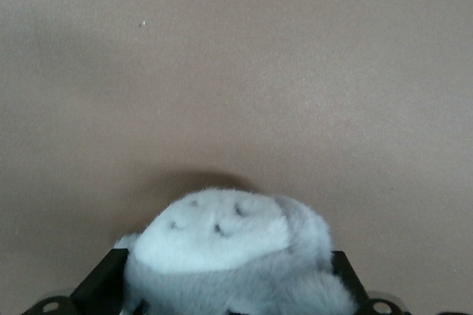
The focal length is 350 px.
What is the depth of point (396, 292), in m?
0.210
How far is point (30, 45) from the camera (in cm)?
14.8
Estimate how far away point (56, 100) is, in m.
0.154
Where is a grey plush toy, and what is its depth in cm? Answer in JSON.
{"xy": [230, 281], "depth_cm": 11.8}
